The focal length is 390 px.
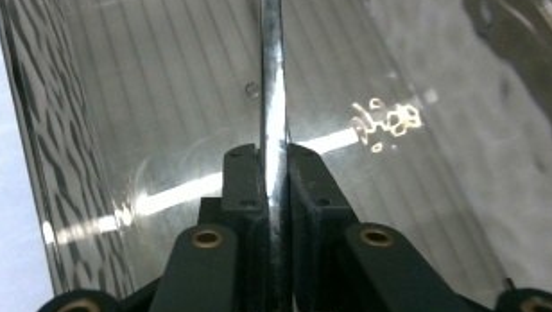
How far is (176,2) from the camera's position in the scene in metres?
0.192

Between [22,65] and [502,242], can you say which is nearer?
[22,65]

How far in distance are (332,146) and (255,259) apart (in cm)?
10.9

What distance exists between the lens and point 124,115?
171mm

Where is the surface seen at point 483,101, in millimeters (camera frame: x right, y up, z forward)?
(79, 21, 157)

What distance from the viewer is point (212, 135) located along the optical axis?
17.5 centimetres

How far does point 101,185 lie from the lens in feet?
0.487

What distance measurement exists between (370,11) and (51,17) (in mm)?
152

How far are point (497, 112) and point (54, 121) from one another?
0.155 meters

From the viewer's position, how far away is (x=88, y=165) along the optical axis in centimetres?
13.9

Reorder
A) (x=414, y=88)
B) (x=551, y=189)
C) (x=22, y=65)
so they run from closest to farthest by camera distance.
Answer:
(x=22, y=65) < (x=551, y=189) < (x=414, y=88)

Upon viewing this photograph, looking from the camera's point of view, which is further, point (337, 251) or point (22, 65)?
point (22, 65)

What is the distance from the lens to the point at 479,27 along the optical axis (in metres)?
0.147

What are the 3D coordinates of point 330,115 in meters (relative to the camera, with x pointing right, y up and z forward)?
(0.025, 0.019, 0.186)

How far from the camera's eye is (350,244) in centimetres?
7.1

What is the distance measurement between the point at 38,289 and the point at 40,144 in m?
0.084

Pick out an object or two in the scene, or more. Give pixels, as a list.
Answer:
- metal rod (271,69)
- clear bin (124,113)

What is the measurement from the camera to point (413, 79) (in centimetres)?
19.1
